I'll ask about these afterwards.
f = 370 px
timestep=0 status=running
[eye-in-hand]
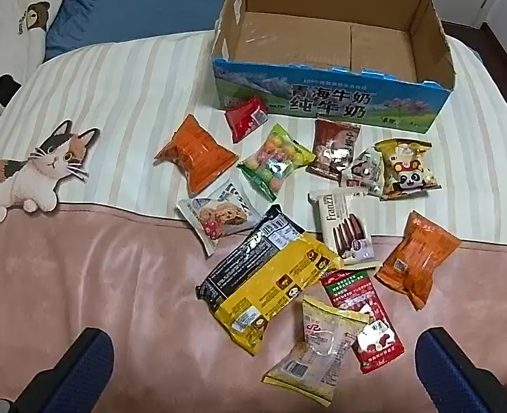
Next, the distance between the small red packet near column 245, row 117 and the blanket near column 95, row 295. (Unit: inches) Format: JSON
{"value_in": 12.2}
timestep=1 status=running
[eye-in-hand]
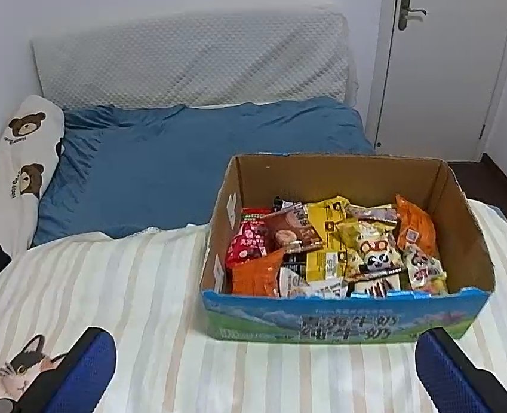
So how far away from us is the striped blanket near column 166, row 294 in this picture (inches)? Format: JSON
{"value_in": 19.4}
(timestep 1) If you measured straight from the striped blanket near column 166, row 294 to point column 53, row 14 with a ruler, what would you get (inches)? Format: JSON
{"value_in": 64.3}
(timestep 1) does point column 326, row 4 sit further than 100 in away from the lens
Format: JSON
{"value": false}
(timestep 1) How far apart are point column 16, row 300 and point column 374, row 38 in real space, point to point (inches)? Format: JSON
{"value_in": 72.3}
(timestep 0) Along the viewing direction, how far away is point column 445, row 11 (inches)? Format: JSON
{"value_in": 73.4}
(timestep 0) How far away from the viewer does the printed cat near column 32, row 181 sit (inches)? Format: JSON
{"value_in": 18.9}
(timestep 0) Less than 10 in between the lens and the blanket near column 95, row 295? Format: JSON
{"value": false}
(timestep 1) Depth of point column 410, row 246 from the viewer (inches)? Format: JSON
{"value_in": 18.8}
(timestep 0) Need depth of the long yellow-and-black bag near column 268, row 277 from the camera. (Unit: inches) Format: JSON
{"value_in": 17.2}
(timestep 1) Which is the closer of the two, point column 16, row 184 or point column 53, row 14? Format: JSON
{"value": "point column 16, row 184"}
